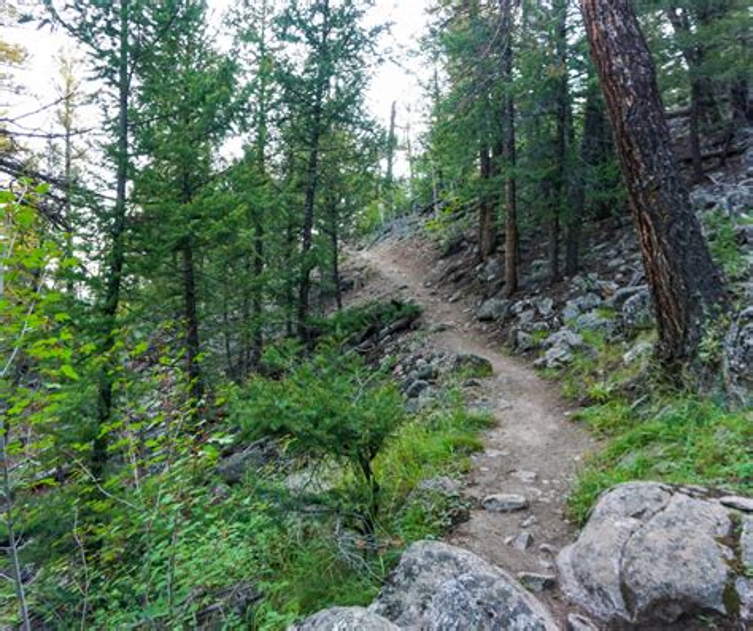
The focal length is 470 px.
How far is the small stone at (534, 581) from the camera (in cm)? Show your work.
Edge pixels: (518, 579), (556, 582)
Physical span ≈ 26.0 cm
Span in the image = √((556 - 518)² + (582 - 579)²) = 38 px
Depth = focal length × physical span / span in the image = 470 × 26.0 / 38 = 321.6 cm
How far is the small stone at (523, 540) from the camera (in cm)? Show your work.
Edge pixels: (529, 532), (515, 549)
Physical span ≈ 16.4 cm
Span in the image = √((529 - 515)² + (549 - 532)²) = 22 px
Depth = focal length × physical span / span in the image = 470 × 16.4 / 22 = 350.4 cm
